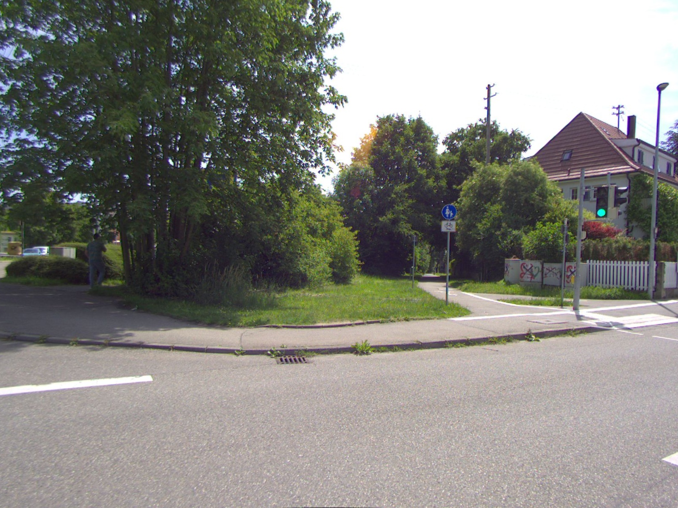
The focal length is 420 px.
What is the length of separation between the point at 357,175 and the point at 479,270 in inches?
507

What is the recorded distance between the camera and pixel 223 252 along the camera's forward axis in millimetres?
12397

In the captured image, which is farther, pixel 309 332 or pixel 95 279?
pixel 95 279

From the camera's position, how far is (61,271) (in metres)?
14.8

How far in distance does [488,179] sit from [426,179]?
32.3 feet

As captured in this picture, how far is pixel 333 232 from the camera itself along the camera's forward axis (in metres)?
23.5

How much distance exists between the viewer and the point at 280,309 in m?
10.8

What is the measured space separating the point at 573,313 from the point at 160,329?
10573 millimetres

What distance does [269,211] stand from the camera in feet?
44.1

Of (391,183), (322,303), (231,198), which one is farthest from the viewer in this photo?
(391,183)

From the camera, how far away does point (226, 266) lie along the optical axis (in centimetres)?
1229

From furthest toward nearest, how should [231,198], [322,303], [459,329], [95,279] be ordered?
[95,279] > [231,198] > [322,303] > [459,329]

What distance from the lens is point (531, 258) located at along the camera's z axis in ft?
67.9

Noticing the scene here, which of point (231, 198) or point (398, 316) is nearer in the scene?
point (398, 316)

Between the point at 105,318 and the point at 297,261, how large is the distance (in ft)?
36.5

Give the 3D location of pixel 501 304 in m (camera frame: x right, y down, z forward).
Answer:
(5.38, 1.61, 13.88)

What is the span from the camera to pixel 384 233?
38302mm

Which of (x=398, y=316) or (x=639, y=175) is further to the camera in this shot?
(x=639, y=175)

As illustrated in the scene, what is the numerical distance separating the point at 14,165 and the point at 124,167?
173 inches

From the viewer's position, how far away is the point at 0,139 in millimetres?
10357

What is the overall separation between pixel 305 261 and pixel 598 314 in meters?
11.6

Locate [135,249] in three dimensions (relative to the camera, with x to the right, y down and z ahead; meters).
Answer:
(-6.33, -0.14, 12.89)

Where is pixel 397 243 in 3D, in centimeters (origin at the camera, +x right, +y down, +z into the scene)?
(559, -99, 4014)
